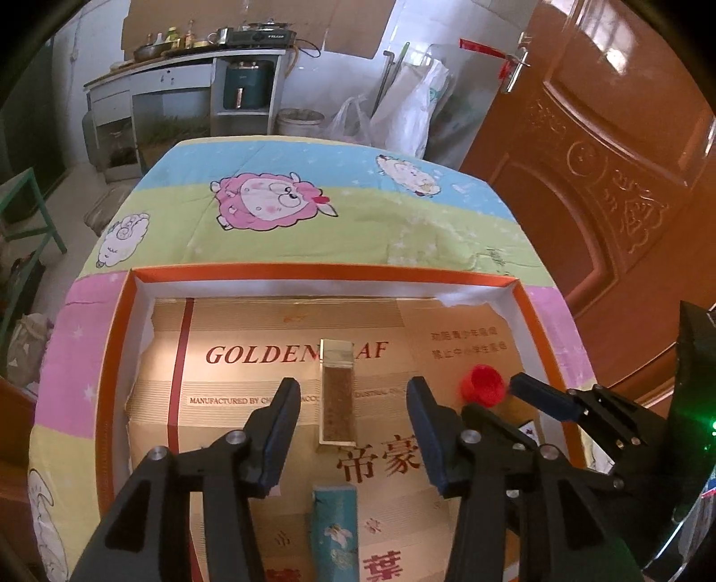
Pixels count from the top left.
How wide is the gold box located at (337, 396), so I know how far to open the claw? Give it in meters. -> about 0.016 m
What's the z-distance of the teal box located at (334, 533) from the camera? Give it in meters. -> about 0.099 m
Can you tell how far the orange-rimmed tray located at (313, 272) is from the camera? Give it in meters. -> about 0.167 m
